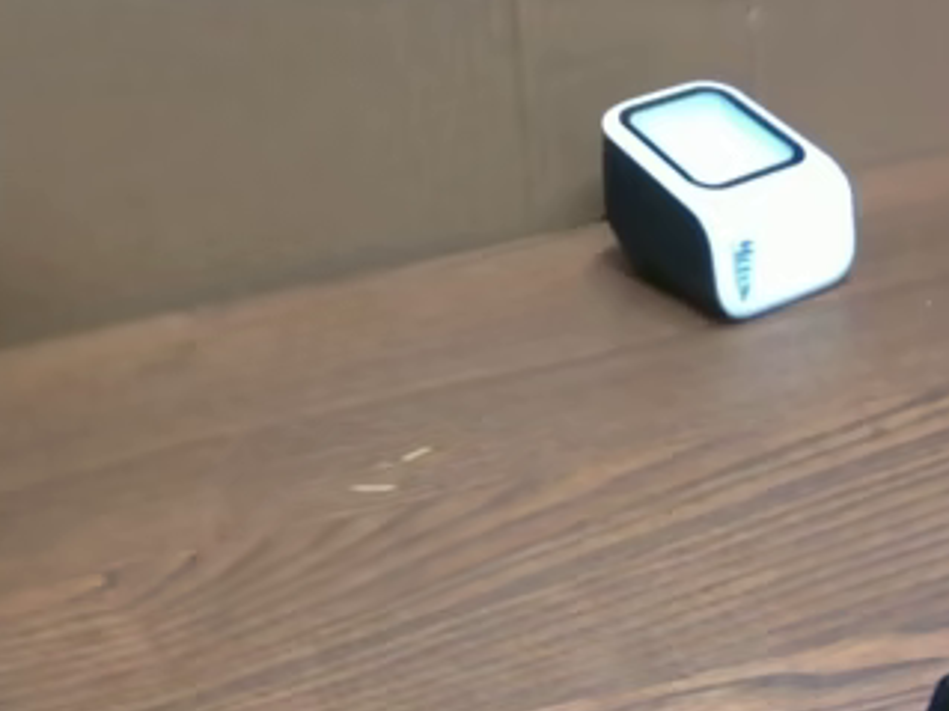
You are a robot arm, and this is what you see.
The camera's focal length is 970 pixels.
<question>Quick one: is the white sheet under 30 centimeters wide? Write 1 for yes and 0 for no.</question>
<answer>This photo doesn't show any white sheet.</answer>
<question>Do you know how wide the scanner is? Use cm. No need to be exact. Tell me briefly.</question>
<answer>About 12 centimeters, judging by the image.</answer>
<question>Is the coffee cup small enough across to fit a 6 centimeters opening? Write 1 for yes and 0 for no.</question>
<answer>This photo doesn't show any coffee cup.</answer>
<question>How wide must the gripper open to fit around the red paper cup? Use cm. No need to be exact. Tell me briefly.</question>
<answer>There isn't a red paper cup in this view.</answer>
